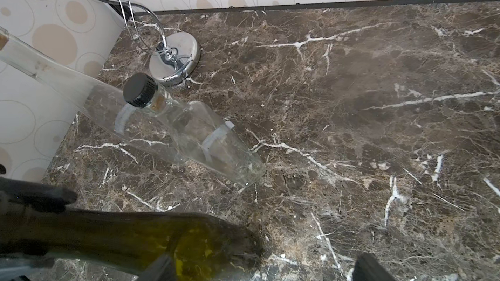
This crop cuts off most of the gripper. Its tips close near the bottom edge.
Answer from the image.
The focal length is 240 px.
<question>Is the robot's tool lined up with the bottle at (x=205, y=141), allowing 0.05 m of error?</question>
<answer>no</answer>
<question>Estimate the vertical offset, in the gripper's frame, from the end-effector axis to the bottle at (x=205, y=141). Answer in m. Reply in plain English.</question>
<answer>The up/down offset of the bottle at (x=205, y=141) from the tool axis, in the gripper frame, is 0.040 m down.</answer>
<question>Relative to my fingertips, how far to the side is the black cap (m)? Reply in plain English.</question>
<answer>The left/right gap between the gripper fingers and the black cap measures 0.108 m left.</answer>
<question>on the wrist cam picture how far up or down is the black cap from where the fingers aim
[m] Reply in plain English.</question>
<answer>Aligning the fingers with the black cap, as seen in the wrist camera, takes a vertical move of 0.030 m up.</answer>
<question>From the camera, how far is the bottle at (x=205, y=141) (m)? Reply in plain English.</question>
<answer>The depth of the bottle at (x=205, y=141) is 0.270 m.</answer>
